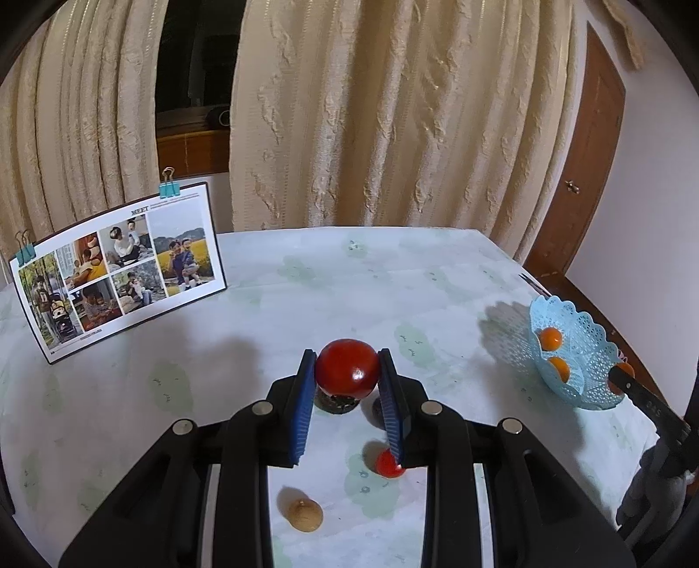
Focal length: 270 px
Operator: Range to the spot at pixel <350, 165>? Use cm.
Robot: Roughly 65.0 cm from the viewpoint.
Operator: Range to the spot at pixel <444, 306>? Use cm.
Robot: Roughly 37.4 cm from the viewpoint.
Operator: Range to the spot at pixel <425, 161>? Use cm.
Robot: Roughly 63.4 cm from the viewpoint.
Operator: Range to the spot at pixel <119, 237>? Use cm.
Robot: Roughly 21.9 cm from the viewpoint.
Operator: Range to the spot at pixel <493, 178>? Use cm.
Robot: Roughly 78.4 cm from the viewpoint.
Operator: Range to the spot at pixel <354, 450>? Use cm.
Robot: Roughly 20.3 cm from the viewpoint.
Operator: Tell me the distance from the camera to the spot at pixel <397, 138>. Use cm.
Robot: It's about 64.8 cm away.
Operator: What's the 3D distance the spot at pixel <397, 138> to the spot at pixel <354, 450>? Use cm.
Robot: They're about 72.2 cm apart.
